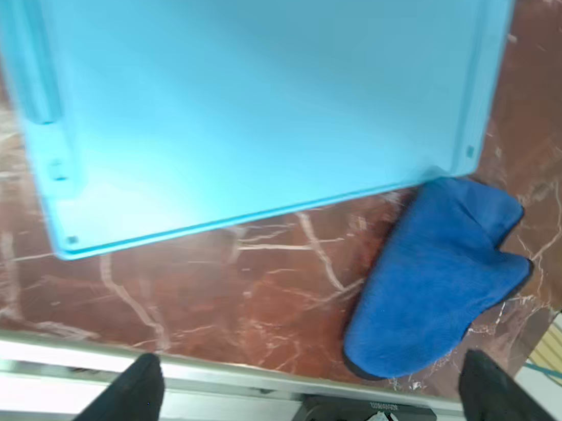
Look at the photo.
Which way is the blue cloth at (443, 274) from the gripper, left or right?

Right

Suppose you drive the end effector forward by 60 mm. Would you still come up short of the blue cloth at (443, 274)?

Yep

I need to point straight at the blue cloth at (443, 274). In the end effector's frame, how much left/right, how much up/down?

Right: 105 mm and down: 104 mm

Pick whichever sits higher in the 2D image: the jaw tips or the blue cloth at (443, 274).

The blue cloth at (443, 274)

